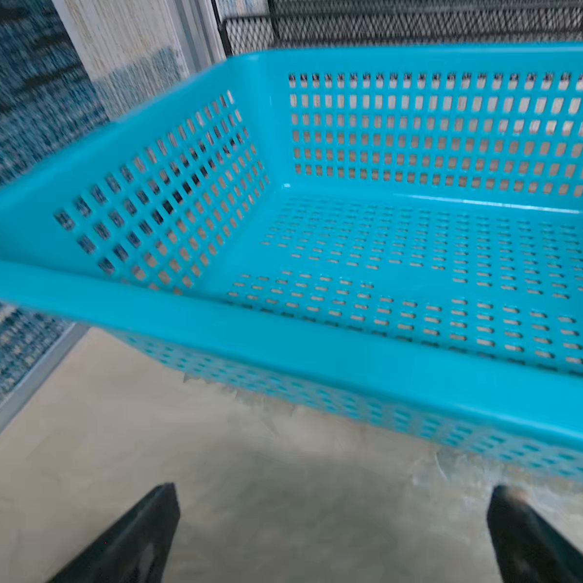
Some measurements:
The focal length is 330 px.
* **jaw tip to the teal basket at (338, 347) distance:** 0.042 m
